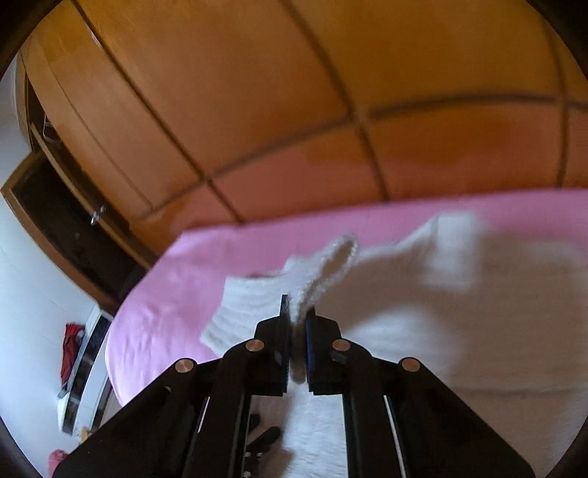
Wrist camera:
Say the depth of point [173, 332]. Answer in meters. approx. 0.409m
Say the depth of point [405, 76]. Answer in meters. approx. 0.217m
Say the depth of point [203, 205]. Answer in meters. approx. 0.607m
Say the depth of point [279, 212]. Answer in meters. approx. 0.521m
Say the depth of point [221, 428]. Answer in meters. approx. 0.040m
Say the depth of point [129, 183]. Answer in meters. approx. 0.658m
